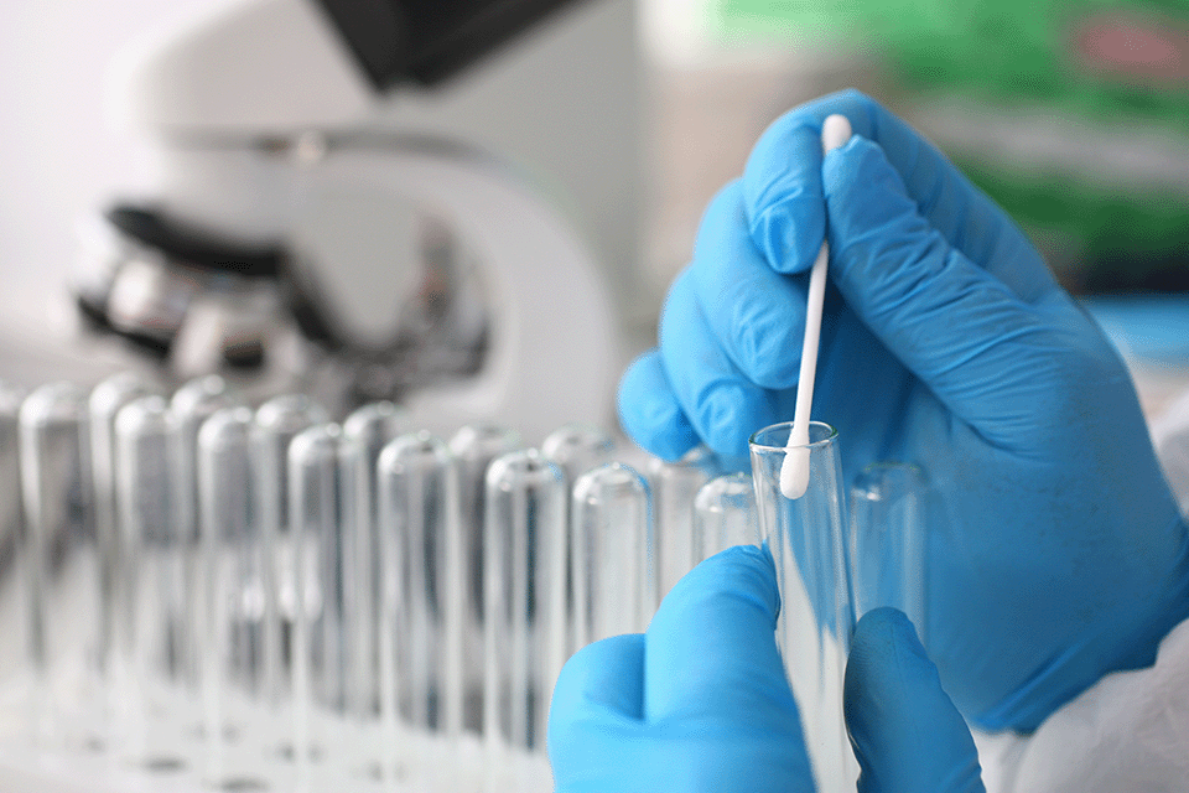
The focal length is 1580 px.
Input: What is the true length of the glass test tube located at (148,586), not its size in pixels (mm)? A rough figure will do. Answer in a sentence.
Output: That's around 90 mm.
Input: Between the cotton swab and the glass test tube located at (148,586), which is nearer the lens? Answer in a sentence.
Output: I'd say the cotton swab.
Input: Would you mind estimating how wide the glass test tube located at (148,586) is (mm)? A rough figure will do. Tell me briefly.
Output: Looks like 16 mm.
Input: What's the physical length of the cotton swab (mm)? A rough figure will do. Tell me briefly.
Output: Approximately 74 mm.
